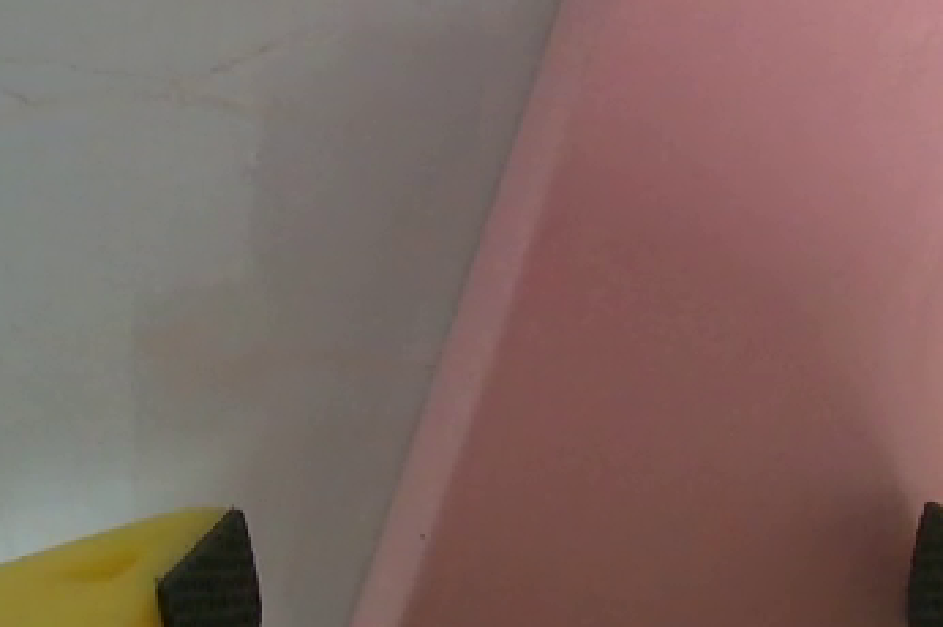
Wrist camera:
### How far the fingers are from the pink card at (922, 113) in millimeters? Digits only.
49

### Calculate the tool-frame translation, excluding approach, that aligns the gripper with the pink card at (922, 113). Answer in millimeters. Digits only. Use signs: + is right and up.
(29, 35)

